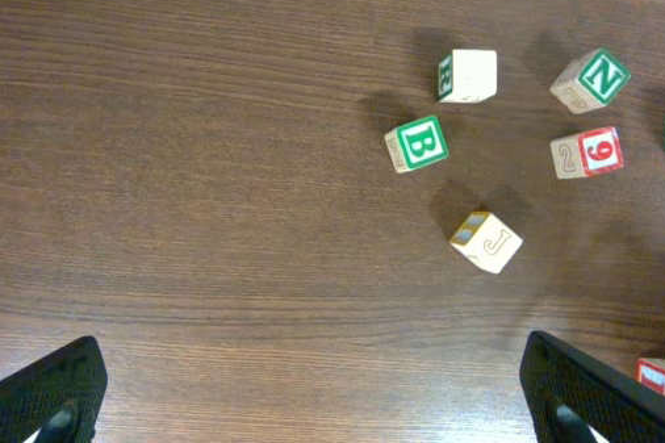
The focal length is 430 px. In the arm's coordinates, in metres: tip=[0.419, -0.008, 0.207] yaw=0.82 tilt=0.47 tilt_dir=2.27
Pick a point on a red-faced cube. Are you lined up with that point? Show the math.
Red-faced cube: pixel (588, 151)
Where the gripper would land: (296, 257)
Offset right in the image ≈ 0.201 m
Offset up in the image ≈ 0.078 m
Image right, in the arm's axes = (cos(yaw), sin(yaw)) = (cos(0.82), sin(0.82)) = (0.682, 0.731)
Image up, in the arm's axes = (-sin(yaw), cos(yaw)) = (-0.731, 0.682)
Move = offset right × image right + offset up × image up = 0.201 × (0.682, 0.731) + 0.078 × (-0.731, 0.682) = (0.080, 0.200) m
Goal = tip + move = (0.419, -0.008) + (0.080, 0.200) = (0.499, 0.192) m
Distance to move = √(0.080² + 0.200²) = 0.215 m
Lined up (within 0.02 m)? 0.215 ≥ 0.02, so no
